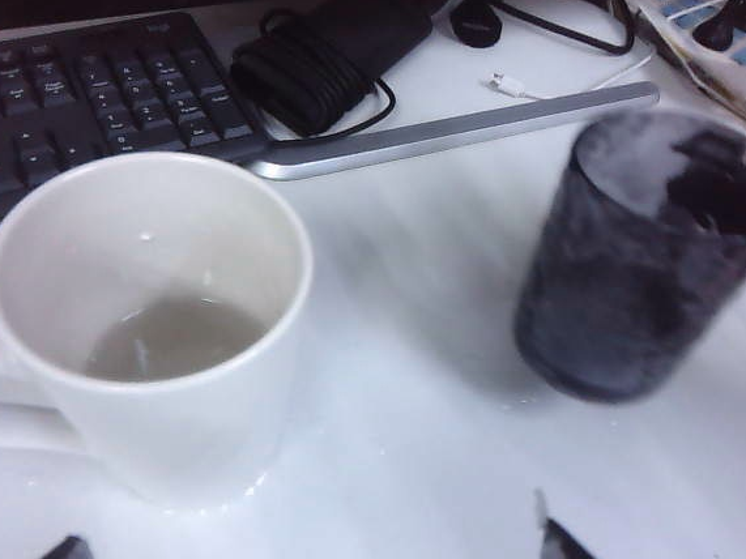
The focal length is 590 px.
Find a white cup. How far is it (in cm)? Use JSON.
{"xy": [127, 233], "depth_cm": 20.0}
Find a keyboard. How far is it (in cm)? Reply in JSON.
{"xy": [34, 106], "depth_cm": 32.6}
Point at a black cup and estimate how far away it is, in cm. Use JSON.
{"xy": [597, 294], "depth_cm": 20.6}
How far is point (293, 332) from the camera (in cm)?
16.5
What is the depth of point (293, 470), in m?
0.259
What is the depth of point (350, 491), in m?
0.258
